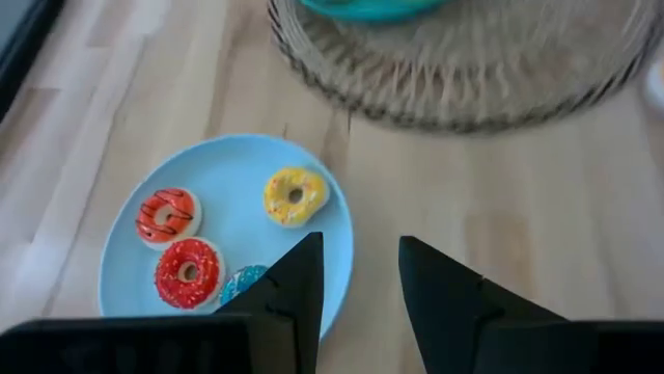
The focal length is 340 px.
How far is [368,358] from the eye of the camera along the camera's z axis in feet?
0.738

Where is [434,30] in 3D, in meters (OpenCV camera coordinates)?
(0.095, -0.156, 0.323)

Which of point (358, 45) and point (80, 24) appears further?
point (80, 24)

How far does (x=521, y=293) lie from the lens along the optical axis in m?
0.229

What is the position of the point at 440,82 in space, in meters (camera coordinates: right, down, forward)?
(0.094, -0.098, 0.300)

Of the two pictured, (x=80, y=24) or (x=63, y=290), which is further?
(x=80, y=24)

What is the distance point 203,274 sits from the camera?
0.785ft

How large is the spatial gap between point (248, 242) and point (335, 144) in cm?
10.9

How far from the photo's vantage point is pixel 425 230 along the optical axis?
0.254 metres

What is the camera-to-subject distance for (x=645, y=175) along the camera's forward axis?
0.250 metres

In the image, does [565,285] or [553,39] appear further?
[553,39]

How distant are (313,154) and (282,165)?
0.029 m

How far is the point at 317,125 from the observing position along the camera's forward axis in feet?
0.996

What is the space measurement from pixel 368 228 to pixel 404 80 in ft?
0.464

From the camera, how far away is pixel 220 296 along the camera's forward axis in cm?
23.7

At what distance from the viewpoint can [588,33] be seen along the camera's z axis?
0.994 ft

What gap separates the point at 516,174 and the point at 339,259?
0.154 metres

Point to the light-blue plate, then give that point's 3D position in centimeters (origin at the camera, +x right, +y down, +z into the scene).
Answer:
(123, 264), at (-16.1, 5.5, 25.4)
